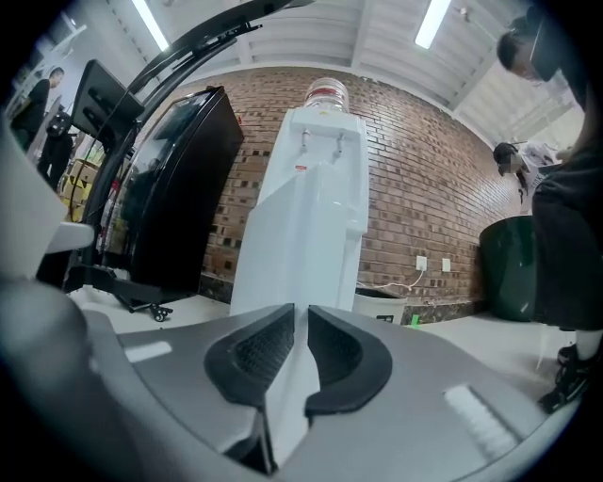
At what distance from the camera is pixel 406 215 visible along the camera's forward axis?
76.9cm

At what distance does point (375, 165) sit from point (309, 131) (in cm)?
62.9

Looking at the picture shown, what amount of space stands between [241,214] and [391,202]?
0.90 meters

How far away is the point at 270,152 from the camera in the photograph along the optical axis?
32.44 inches

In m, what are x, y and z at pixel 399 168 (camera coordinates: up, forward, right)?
(0.483, 0.824, 0.689)

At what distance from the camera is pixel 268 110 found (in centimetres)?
89.8

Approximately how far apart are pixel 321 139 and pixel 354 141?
0.11m

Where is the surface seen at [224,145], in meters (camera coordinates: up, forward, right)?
(0.507, 0.652, -0.425)

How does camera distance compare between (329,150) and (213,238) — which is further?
(213,238)

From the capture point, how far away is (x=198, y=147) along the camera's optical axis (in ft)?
1.57

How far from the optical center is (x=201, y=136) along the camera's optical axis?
0.47m

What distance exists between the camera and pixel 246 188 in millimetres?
784

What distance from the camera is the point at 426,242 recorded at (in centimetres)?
73.9

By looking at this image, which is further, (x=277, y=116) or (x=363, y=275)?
(x=277, y=116)

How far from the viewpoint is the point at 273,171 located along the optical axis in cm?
37.7

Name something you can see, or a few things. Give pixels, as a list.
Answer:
- door [283,246]

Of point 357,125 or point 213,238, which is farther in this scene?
point 213,238

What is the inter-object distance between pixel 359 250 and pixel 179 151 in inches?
28.32
